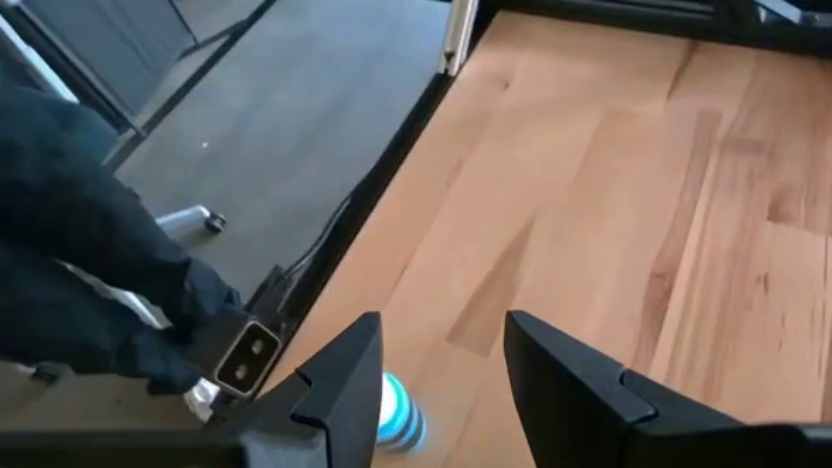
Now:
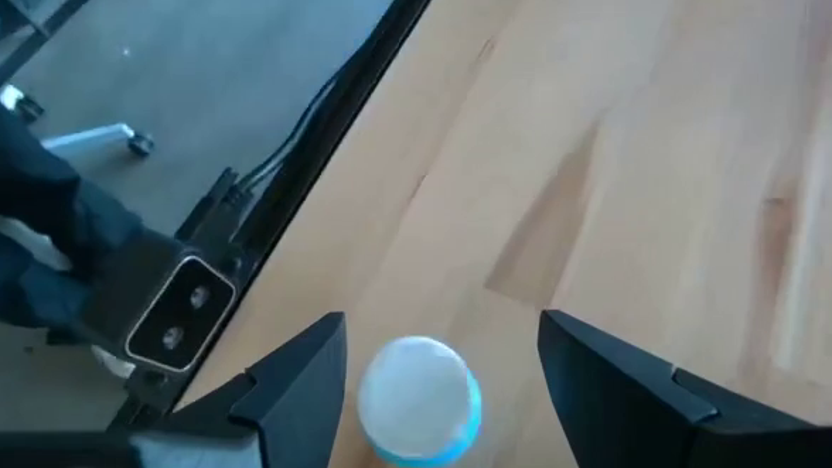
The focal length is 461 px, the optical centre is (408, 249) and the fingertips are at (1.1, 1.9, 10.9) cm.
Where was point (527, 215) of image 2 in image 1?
[478, 289]
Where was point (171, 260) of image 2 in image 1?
[242, 323]
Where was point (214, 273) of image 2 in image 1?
[267, 332]
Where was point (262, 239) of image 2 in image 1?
[298, 311]
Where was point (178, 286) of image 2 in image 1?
[245, 339]
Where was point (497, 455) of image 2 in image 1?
[447, 454]
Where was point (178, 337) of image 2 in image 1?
[244, 371]
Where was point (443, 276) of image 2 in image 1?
[418, 333]
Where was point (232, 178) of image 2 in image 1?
[280, 271]
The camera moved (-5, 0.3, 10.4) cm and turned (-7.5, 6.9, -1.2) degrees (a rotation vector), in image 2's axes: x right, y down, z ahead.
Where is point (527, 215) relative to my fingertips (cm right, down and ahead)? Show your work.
Match in image 1: (478, 289)
Lens distortion: small
Without the rotation = (478, 289) rotated by (7.5, -6.9, 1.2) degrees = (422, 229)
Shift in x = 422 - 527 = -105 px
Pixels from centre = 422 - 408 = 14 px
Depth = (focal length * move right - pixels from centre * move ahead) / shift = (461 * (-5) - 14 * 10.4) / (-105) = (-2305 - 145.6) / (-105) = -2450.6 / (-105) = 23.3 cm
Right of the camera = (x - centre x) * depth / focal length = (527 - 408) * 23.3 / 461 = 6.0 cm
Down from the camera = (y - centre y) * depth / focal length = (215 - 249) * 23.3 / 461 = -1.7 cm
From the fingertips = (right, down, depth) - fingertips = (6.0, -1.7, 23.3) - (1.1, 1.9, 10.9) = (4.9, -3.6, 12.4) cm
Between the fingers? no
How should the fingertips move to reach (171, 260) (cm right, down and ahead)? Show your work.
Match in image 1: (242, 323)
Lens distortion: small
Without the rotation = (242, 323) rotated by (7.5, -6.9, 1.2) degrees = (178, 260)
Shift in x = 178 - 171 = 7 px, too small to triangulate
Estimated depth ~ 17.1 cm
Right of the camera = (x - centre x) * depth / focal length = (171 - 408) * 17.1 / 461 = -8.8 cm
Down from the camera = (y - centre y) * depth / focal length = (260 - 249) * 17.1 / 461 = 0.4 cm
From the fingertips = (right, down, depth) - fingertips = (-8.8, 0.4, 17.1) - (1.1, 1.9, 10.9) = (-9.9, -1.5, 6.2) cm
Between the fingers? no
